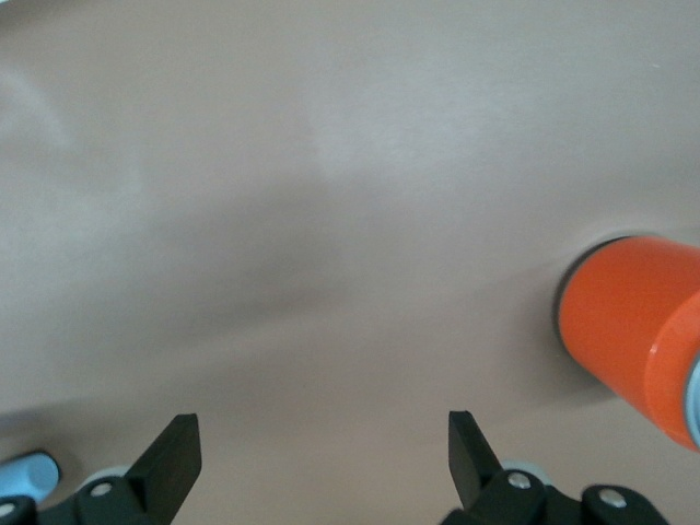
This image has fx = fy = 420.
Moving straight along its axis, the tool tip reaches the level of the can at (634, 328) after 23 centimeters.
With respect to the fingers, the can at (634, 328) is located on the right.
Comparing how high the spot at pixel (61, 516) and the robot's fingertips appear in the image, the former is lower.
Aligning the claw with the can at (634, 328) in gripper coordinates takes 28 centimeters to the right and 3 centimeters down.
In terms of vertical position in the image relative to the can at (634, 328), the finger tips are further down.
